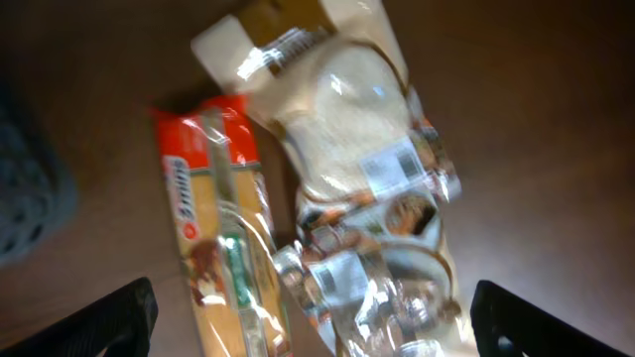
- Wider than 10 cm? I mean the white label at (393,168).
- no
